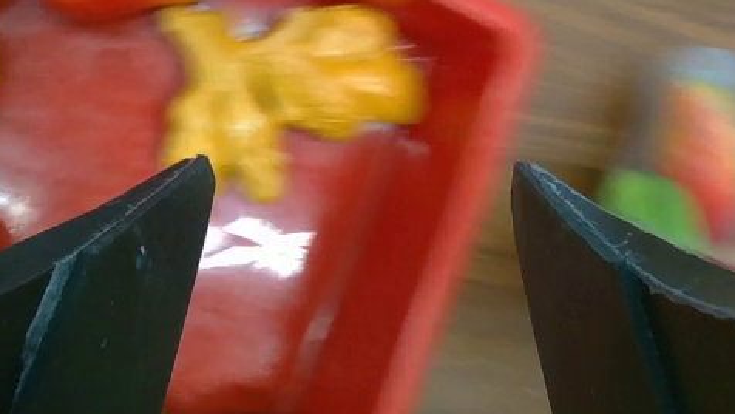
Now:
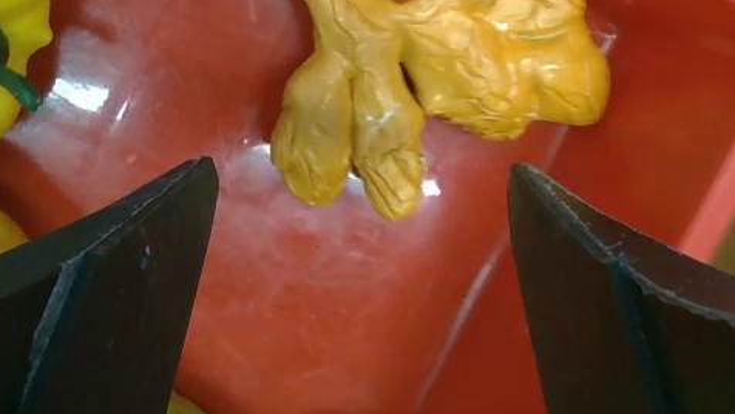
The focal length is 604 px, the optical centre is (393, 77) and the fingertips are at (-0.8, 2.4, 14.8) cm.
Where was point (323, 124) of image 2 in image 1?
[206, 135]
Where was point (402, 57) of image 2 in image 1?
[258, 82]
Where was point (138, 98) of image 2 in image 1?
[60, 127]
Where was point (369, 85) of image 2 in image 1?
[235, 104]
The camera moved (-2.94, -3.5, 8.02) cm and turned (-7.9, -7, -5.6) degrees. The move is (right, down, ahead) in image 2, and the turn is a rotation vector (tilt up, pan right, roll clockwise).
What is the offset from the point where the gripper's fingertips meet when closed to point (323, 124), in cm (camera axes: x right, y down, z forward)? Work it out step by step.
In image 1: (206, 135)
Lens distortion: small
With the camera's turn undone = (206, 135) rotated by (7.9, 7, 5.6) degrees = (284, 37)
Parallax in y = 37 - 124 = -87 px
Pixels from centre = 37 - 77 = -40 px
Depth = (focal length × move down - pixels from centre × move ahead) / parallax = (604 × (-3.5) - (-40) × 8.02) / (-87) = (-2114 - (-320.8)) / (-87) = -1793.2 / (-87) = 20.6 cm
Right of the camera = (x - centre x) × depth / focal length = (323 - 393) × 20.6 / 604 = -2.4 cm
Down from the camera = (y - centre y) × depth / focal length = (124 - 77) × 20.6 / 604 = 1.6 cm
Offset = (right, down, depth) - fingertips = (-2.4, 1.6, 20.6) - (-0.8, 2.4, 14.8) = (-1.6, -0.8, 5.8) cm
Between the fingers? no
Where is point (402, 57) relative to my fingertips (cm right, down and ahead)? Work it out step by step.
In image 1: (258, 82)
Lens distortion: small
With the camera's turn undone = (258, 82) rotated by (7.9, 7, 5.6) degrees = (337, -11)
Parallax in y = -11 - 57 = -68 px
Pixels from centre = -11 - 77 = -88 px
Depth = (focal length × move down - pixels from centre × move ahead) / parallax = (604 × (-3.5) - (-88) × 8.02) / (-68) = (-2114 - (-705.76)) / (-68) = -1408.24 / (-68) = 20.7 cm
Right of the camera = (x - centre x) × depth / focal length = (402 - 393) × 20.7 / 604 = 0.3 cm
Down from the camera = (y - centre y) × depth / focal length = (57 - 77) × 20.7 / 604 = -0.7 cm
Offset = (right, down, depth) - fingertips = (0.3, -0.7, 20.7) - (-0.8, 2.4, 14.8) = (1.1, -3.1, 5.9) cm
Between the fingers? no
